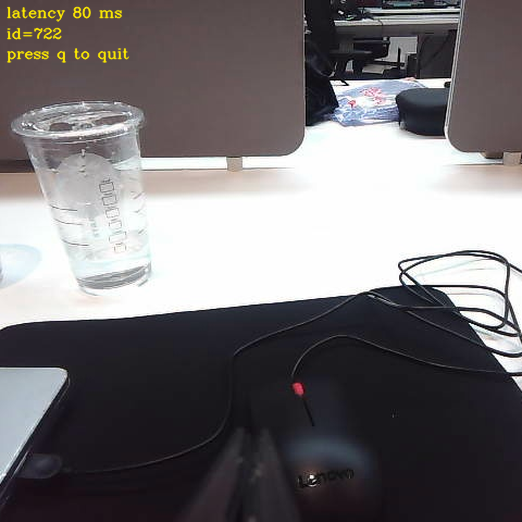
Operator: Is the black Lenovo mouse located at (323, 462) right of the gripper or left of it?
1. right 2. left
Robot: 1
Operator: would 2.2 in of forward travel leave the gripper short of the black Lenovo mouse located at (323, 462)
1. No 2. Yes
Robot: 2
